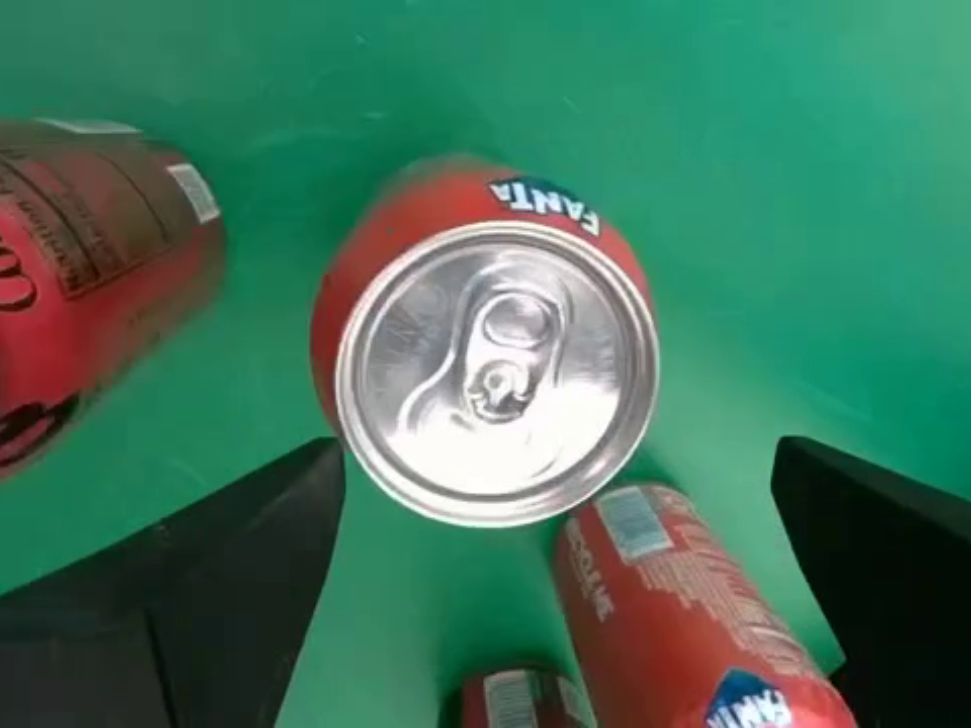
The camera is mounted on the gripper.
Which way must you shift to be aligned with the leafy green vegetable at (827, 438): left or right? no leafy green vegetable in view
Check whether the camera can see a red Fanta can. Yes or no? yes
